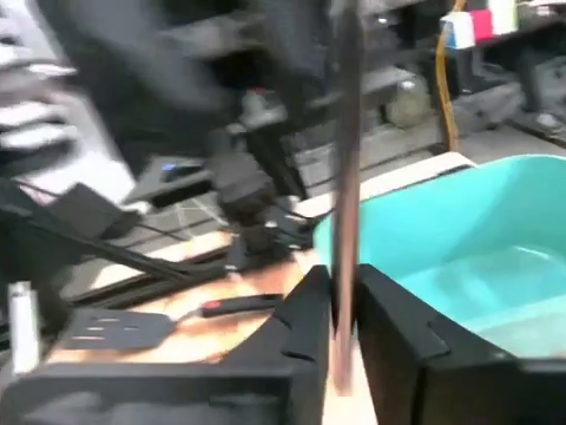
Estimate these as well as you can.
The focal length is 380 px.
Prompt: Does the camera see point column 540, row 399 from a shorter distance than point column 387, row 92? (yes/no)
Response: yes

Prompt: Does the camera see point column 59, row 305 from a shorter distance than point column 525, row 96? (yes/no)
Response: yes

Prompt: Does the camera see point column 558, row 188 from a shorter distance than point column 543, row 71? (yes/no)
Response: yes

Prompt: Now find how far point column 482, row 311 is from point column 59, row 305. In centimeters, please.
Response: 63.8cm

